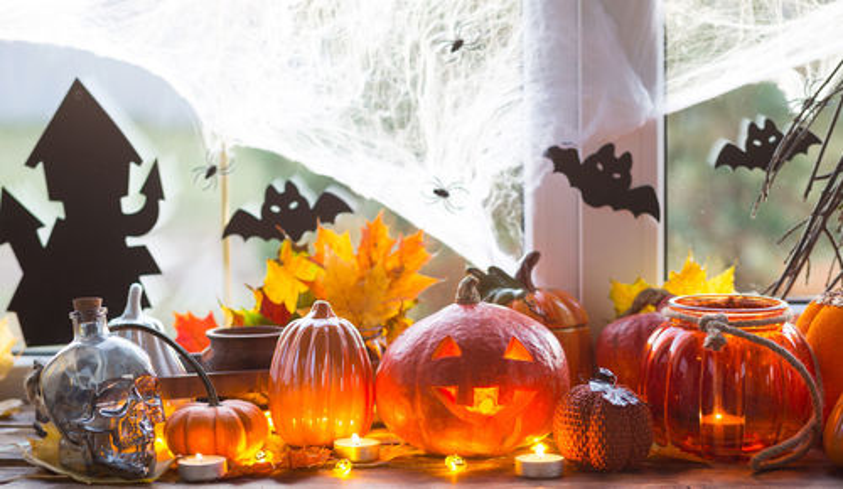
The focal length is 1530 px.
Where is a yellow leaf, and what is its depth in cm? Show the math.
Pixel: (371, 275)
Edges: (321, 274), (435, 280)
Apparent span = √((435 - 321)² + (280 - 274)²) = 114 px
Actual span ≈ 10.3 cm
Distance = focal length · actual span / apparent span = 1530 · 10.3 / 114 = 138.2 cm
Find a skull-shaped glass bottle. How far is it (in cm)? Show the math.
Pixel: (102, 398)
Edges: (80, 299), (122, 476)
Apparent span = √((122 - 80)² + (476 - 299)²) = 182 px
Actual span ≈ 14.2 cm
Distance = focal length · actual span / apparent span = 1530 · 14.2 / 182 = 119.4 cm
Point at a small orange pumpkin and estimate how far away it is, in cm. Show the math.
Pixel: (211, 417)
Edges: (120, 326), (250, 457)
Apparent span = √((250 - 120)² + (457 - 326)²) = 185 px
Actual span ≈ 14.6 cm
Distance = focal length · actual span / apparent span = 1530 · 14.6 / 185 = 120.7 cm
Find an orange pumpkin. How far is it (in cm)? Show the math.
Pixel: (471, 378)
Edges: (378, 397), (563, 361)
Apparent span = √((563 - 378)² + (397 - 361)²) = 188 px
Actual span ≈ 15.2 cm
Distance = focal length · actual span / apparent span = 1530 · 15.2 / 188 = 123.7 cm
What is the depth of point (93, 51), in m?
1.467
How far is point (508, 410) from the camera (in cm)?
122.0
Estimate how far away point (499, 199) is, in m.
1.484
